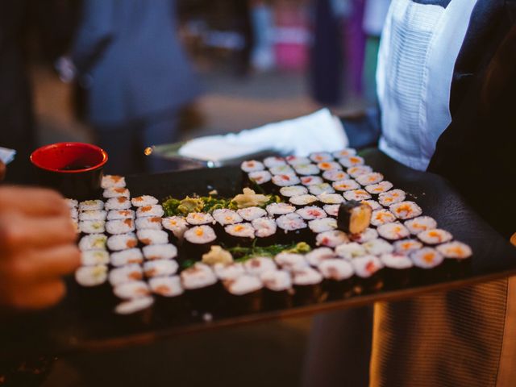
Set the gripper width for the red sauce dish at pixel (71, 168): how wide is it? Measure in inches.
About 2.7 inches, judging by the image.
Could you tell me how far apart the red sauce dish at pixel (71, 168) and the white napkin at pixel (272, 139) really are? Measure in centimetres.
24.7 centimetres or so.
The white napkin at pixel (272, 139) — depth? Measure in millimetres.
About 935 millimetres from the camera.
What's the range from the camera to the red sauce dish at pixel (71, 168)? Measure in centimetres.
Maybe 78.8 centimetres.
